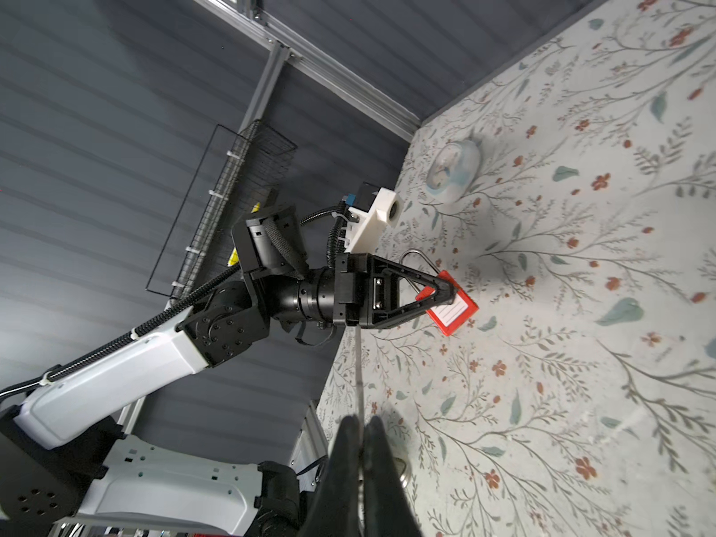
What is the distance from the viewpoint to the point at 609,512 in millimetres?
205

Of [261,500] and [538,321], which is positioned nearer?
[538,321]

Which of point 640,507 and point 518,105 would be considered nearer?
point 640,507

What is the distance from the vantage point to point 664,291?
21.6 centimetres

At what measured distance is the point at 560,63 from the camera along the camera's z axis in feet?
1.265

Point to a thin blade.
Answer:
(357, 363)

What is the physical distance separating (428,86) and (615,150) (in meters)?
0.490

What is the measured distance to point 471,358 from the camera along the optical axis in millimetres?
357

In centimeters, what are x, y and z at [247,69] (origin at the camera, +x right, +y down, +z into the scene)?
(-24.9, -42.2, 67.9)

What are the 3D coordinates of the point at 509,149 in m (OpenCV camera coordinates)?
(0.216, -0.159, 0.420)

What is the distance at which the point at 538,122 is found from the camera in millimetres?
388

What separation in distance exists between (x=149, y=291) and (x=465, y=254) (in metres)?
0.631

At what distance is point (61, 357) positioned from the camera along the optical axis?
606 mm

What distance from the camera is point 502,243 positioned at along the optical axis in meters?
0.374

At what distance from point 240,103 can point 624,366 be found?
77.3 centimetres

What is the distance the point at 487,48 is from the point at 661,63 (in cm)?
32.7

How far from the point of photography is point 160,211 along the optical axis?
642mm

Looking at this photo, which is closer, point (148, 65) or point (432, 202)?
point (432, 202)
